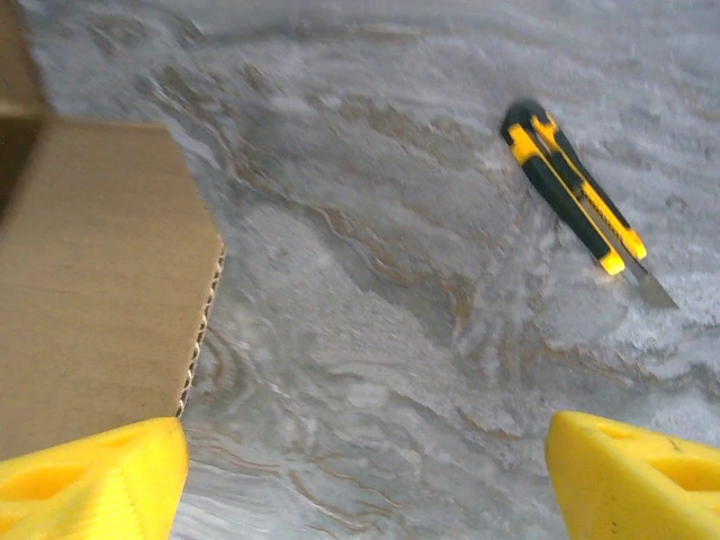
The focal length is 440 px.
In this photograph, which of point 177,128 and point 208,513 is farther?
point 177,128

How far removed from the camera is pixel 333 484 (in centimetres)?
24.9

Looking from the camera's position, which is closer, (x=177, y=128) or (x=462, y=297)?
(x=462, y=297)

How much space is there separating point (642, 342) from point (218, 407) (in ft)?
0.88

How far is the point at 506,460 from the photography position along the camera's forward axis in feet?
0.83

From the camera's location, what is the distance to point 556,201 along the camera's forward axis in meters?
0.30

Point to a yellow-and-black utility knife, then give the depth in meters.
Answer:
(575, 198), 0.302 meters

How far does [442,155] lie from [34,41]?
35.8 cm

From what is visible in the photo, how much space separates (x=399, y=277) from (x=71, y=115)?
0.29 metres

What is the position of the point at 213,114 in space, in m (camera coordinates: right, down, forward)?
(-0.116, -0.122, 0.342)

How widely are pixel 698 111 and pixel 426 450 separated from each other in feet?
1.10

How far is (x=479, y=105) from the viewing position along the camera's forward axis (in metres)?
0.35

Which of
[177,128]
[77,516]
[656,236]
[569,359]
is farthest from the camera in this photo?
[177,128]

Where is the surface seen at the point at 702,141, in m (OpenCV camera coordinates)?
(0.262, -0.100, 0.334)

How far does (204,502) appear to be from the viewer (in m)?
0.24

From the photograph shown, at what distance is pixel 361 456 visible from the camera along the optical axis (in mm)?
254

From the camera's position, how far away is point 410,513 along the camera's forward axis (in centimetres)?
24.4

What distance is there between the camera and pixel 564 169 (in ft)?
1.00
